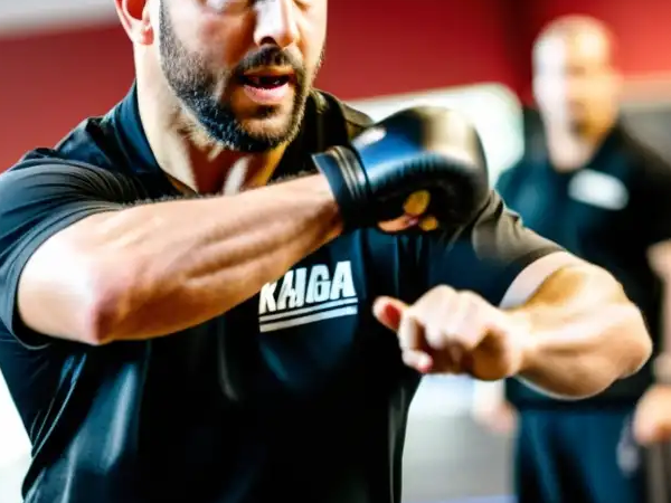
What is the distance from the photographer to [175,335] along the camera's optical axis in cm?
129

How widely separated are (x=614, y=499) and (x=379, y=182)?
5.65ft

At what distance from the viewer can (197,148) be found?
1294 mm

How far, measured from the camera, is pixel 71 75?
4.77m

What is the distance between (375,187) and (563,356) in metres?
0.29

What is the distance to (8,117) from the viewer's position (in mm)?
8054

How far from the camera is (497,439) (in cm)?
680

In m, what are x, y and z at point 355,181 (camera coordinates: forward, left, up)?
(1.05, -0.02, 0.06)

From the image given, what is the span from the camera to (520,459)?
2714mm

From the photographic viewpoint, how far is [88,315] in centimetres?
104

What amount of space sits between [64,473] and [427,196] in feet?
1.86

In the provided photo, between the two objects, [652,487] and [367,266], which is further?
[652,487]

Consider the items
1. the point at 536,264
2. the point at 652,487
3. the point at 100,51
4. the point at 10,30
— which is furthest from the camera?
the point at 10,30

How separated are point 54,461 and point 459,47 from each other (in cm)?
606

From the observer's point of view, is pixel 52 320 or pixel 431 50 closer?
pixel 52 320

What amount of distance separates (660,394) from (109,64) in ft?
8.93

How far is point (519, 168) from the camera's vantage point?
2.84m

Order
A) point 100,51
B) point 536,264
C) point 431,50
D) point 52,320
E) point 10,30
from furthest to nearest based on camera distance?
point 431,50
point 10,30
point 100,51
point 536,264
point 52,320

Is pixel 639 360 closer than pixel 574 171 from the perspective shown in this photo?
Yes

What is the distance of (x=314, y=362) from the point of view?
132 centimetres

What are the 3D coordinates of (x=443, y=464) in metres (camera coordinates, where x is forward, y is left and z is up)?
(6.18, -0.56, -1.10)

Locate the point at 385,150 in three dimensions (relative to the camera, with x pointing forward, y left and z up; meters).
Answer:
(1.06, -0.04, 0.09)

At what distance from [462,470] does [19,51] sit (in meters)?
3.22
